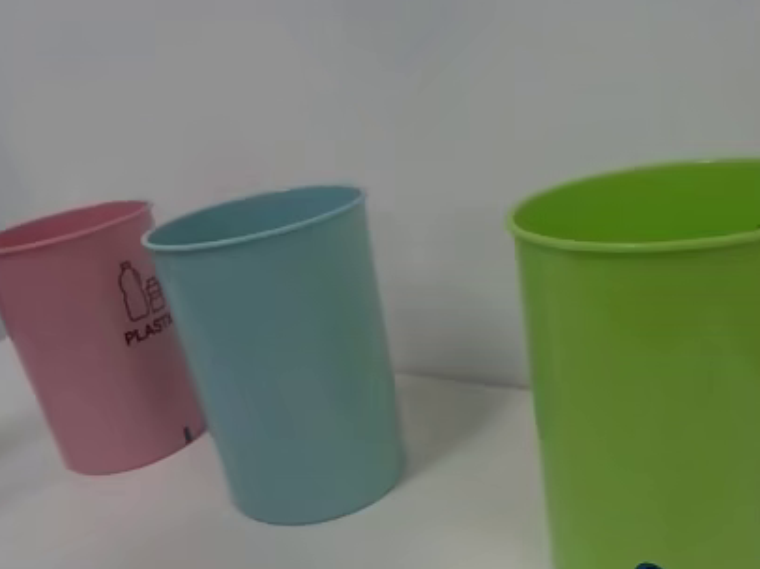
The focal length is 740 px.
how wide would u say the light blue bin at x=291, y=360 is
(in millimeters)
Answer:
It measures about 140mm.
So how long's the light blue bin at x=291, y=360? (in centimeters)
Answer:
It comes to about 25.7cm.
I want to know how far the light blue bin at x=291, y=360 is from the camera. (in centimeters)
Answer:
Its depth is about 47.5cm.
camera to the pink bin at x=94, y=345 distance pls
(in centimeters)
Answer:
61.6cm, roughly.
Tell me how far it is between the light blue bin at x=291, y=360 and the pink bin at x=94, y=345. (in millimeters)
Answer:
Somewhere around 227mm.
